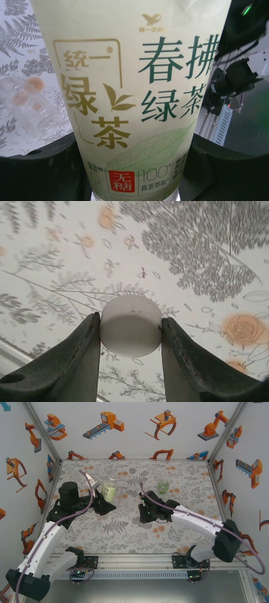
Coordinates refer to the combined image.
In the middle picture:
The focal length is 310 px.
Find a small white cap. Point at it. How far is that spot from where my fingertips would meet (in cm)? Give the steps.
Where the fingertips would meet: pixel (131, 321), depth: about 14.9 cm
Small white cap: pixel (130, 325), depth: about 14.0 cm
Forward = object depth - fingertip depth = 14.0 - 14.9 = -0.9 cm
Right of the fingertips: about 0.0 cm
Down from the fingertips: about 0.0 cm
Distance = sqrt(forward^2 + right^2 + down^2) = sqrt((-0.9)^2 + 0.0^2 + 0.0^2) = 0.9 cm
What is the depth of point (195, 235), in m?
0.235
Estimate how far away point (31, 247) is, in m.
0.275
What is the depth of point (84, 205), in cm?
25.0
